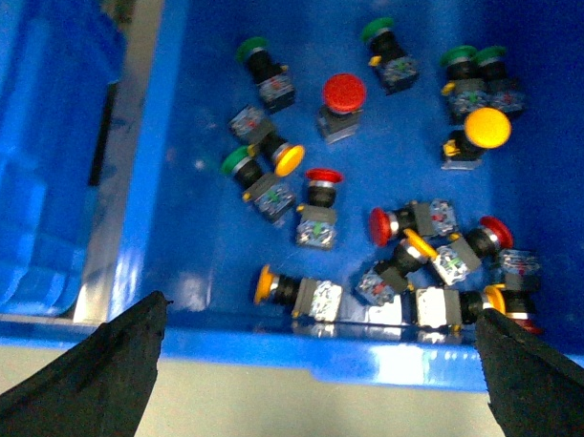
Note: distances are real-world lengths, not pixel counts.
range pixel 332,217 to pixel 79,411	29 cm
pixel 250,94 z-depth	41 cm
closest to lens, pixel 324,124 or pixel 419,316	pixel 419,316
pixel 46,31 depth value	28 cm
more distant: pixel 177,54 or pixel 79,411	pixel 177,54
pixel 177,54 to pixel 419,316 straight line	27 cm
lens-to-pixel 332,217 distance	35 cm
